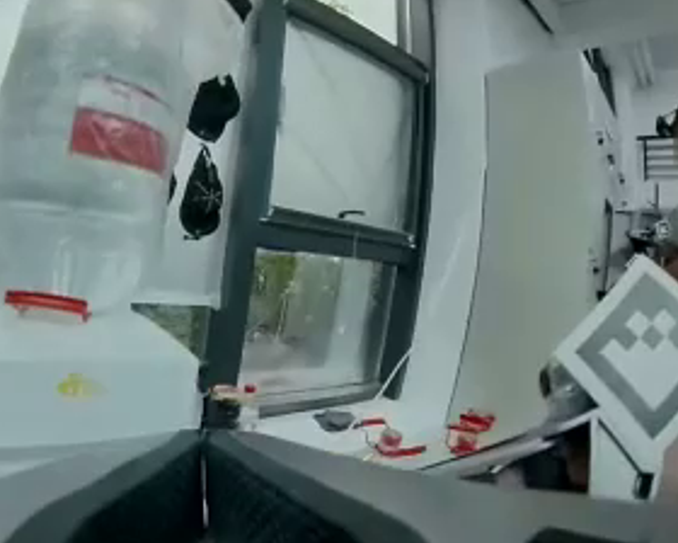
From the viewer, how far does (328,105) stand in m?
1.338

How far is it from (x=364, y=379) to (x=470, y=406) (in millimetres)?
506

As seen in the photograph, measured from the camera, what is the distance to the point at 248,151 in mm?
1078

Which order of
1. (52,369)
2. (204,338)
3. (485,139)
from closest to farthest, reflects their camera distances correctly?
(52,369), (204,338), (485,139)

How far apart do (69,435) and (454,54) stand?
77.68 inches

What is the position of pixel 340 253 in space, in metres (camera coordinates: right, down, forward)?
(0.006, -0.069, 1.440)

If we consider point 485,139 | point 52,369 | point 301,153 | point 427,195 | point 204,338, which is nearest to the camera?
point 52,369

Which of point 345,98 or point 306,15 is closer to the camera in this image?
point 306,15

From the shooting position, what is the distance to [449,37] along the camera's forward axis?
65.01 inches

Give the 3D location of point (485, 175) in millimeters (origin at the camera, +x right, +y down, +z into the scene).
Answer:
(616, -380, 1556)

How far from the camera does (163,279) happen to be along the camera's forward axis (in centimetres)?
100.4

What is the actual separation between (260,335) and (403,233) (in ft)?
2.482

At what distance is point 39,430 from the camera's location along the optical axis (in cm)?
28.3

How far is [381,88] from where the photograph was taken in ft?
5.066

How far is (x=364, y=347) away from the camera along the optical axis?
5.894ft

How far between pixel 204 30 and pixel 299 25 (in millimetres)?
986

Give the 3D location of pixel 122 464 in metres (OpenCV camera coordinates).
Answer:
(-0.052, 0.052, 0.077)

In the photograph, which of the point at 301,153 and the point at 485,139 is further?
the point at 485,139

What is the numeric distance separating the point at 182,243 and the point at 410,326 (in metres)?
1.115

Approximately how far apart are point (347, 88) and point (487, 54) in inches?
27.17

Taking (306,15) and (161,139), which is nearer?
(161,139)

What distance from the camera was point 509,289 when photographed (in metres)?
1.479

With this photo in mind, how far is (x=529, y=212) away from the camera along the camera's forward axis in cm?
144.1
